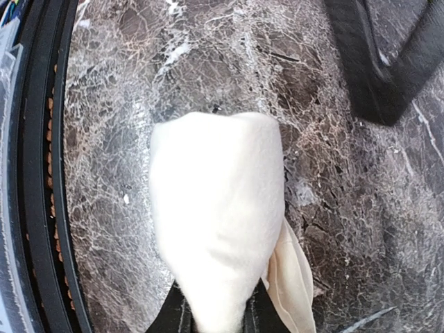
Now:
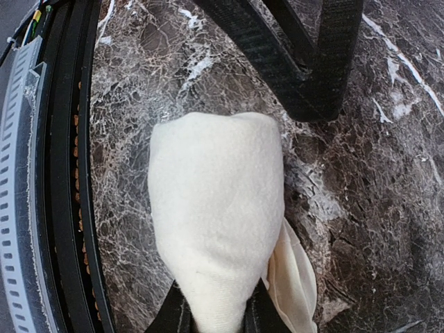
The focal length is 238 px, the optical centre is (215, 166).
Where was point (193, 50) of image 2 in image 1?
[172, 36]
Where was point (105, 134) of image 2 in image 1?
[80, 117]
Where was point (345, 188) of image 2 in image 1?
[318, 175]
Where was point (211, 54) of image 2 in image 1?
[189, 40]
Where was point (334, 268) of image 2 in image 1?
[307, 254]
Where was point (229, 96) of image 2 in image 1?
[205, 81]
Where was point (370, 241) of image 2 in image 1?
[342, 227]
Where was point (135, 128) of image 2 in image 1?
[110, 112]
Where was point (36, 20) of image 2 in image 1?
[15, 2]
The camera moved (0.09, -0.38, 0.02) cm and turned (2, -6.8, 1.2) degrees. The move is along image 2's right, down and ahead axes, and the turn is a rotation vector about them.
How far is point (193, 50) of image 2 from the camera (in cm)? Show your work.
Same point in image 1: (172, 36)
Lens distortion: too large to triangulate
Depth ≈ 13.9 cm
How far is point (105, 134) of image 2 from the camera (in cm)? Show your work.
Same point in image 1: (80, 117)
Lens distortion: too large to triangulate
Depth ≈ 14.0 cm
